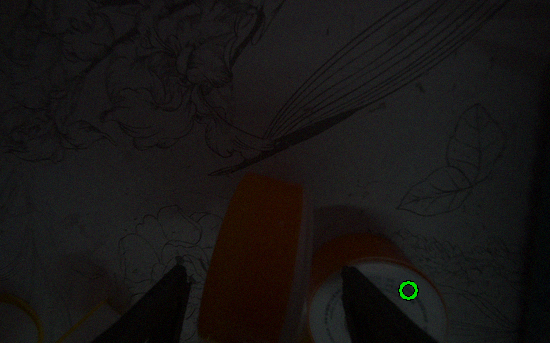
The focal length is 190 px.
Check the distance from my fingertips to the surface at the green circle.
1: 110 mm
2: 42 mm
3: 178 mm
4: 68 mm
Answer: 4
